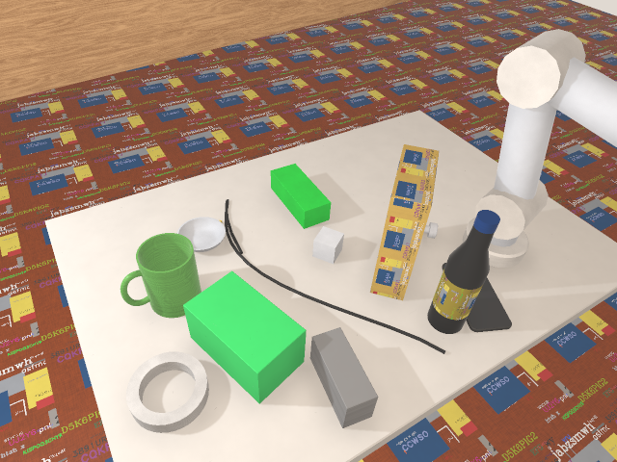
[request] Quick one: the bowl seen at 203,233 or pixel 164,259, which is farther out from the camera?
[reply] the bowl seen at 203,233
[request] Is the camera closer to pixel 579,192 than to the block seen at 342,377?
[reply] no
[request] Please compute the straight-line distance between the bowl seen at 203,233 and the block seen at 342,377. Give it in centimeters. Roughly is fine.
[reply] ~41 centimetres
[request] What depth does the camera see pixel 191,395 at (centimeters)? Roughly is fine.
[reply] ~65 centimetres
[request] How far does pixel 191,395 sit from pixel 445,224 (centimeters)? Roughly is fine.
[reply] ~59 centimetres
